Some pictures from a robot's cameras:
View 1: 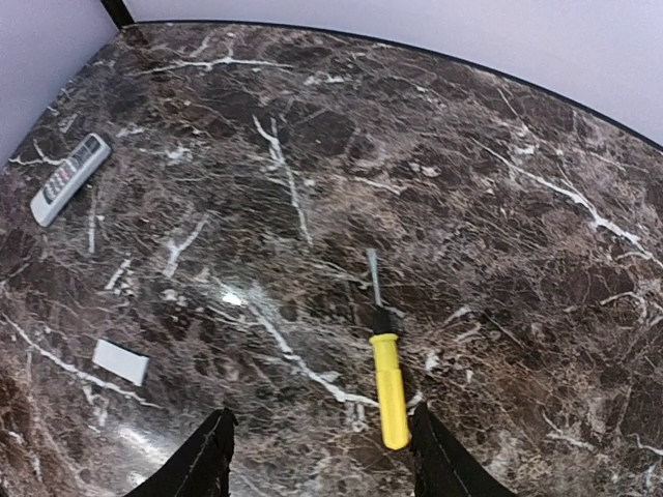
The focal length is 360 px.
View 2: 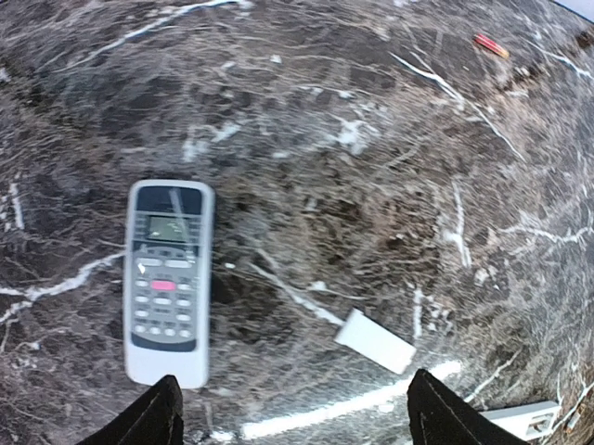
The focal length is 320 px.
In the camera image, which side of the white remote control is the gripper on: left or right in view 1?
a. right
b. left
a
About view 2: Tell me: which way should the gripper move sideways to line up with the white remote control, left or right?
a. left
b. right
a
